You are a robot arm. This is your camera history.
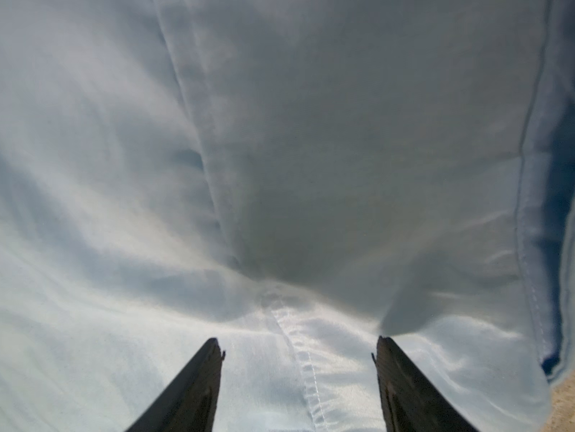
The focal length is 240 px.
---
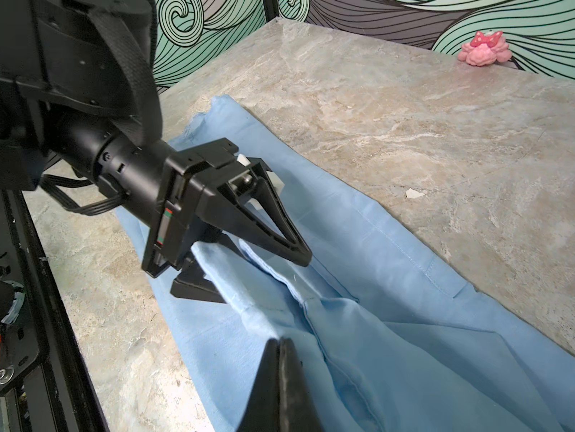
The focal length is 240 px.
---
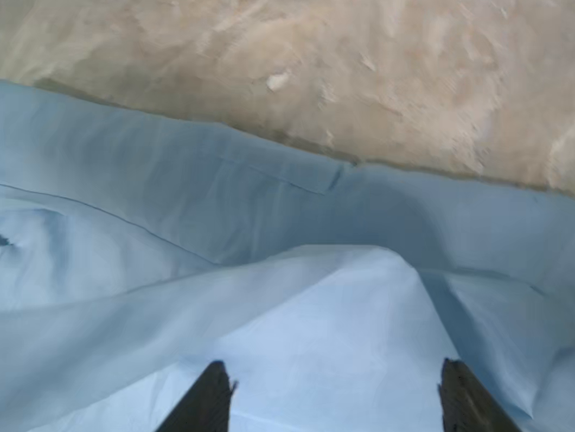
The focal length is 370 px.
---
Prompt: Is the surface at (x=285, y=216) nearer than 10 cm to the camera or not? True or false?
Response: False

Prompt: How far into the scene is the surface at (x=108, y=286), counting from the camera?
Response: The camera is 32.9 cm from the surface at (x=108, y=286).

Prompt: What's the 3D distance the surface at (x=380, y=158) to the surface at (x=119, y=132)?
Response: Straight line: 25.2 cm.

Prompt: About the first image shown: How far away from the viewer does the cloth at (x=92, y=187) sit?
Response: It's about 10.1 cm away.

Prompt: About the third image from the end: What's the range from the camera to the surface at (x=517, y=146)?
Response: It's roughly 8.2 cm from the lens.

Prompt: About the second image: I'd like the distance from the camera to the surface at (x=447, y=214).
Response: It's roughly 29.5 cm from the lens.

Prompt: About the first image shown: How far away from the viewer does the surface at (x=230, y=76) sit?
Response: 8.3 cm, roughly.

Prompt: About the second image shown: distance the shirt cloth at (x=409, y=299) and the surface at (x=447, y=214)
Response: About 12.4 cm, straight-line.

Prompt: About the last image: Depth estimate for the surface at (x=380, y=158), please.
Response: Around 26.5 cm.

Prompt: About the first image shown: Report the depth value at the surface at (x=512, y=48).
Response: Estimated at 7.2 cm.

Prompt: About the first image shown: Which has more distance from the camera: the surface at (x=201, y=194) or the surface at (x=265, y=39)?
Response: The surface at (x=201, y=194) is the more distant one.

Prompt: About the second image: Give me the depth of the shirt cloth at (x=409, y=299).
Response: 23.2 cm or so.

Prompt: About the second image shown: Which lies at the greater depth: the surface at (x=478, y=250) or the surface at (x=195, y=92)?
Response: The surface at (x=195, y=92) is farther.

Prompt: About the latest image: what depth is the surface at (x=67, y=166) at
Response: Depth: 38.2 cm.

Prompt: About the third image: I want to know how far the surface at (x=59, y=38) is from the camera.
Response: 49.6 cm or so.

